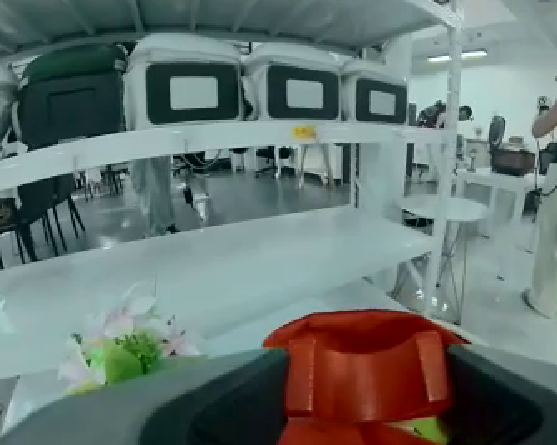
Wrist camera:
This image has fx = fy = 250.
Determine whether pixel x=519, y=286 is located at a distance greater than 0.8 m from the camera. Yes
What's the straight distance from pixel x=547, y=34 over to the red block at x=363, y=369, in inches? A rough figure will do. Approx. 178 in
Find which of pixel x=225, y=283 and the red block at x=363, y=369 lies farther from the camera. Pixel x=225, y=283
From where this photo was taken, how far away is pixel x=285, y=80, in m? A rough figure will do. Approx. 0.66 m
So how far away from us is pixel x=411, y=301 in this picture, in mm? Approx. 1346 mm
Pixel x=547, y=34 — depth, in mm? Approx. 1571 mm
